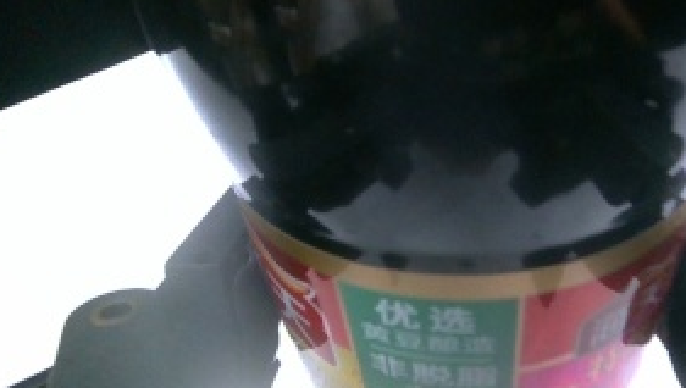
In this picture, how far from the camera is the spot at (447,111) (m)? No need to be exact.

The camera is 0.03 metres from the spot at (447,111).

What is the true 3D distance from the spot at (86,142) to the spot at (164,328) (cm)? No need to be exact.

Just about 33 centimetres.

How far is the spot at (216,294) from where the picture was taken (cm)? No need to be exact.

That's 7 centimetres.

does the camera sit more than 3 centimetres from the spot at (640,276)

yes

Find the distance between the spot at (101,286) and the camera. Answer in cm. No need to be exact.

Maybe 25 centimetres.

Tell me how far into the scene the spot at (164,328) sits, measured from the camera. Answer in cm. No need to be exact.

It's about 7 centimetres away.

